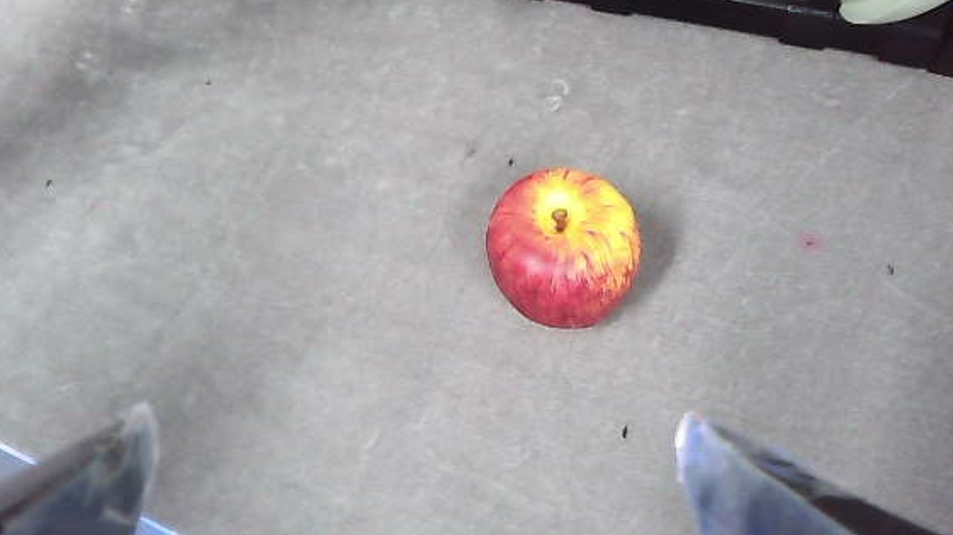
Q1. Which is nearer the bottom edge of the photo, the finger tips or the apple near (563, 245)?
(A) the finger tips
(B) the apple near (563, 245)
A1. A

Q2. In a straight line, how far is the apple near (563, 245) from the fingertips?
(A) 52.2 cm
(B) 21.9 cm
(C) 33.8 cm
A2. B

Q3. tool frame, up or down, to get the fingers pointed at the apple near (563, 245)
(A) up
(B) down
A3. B

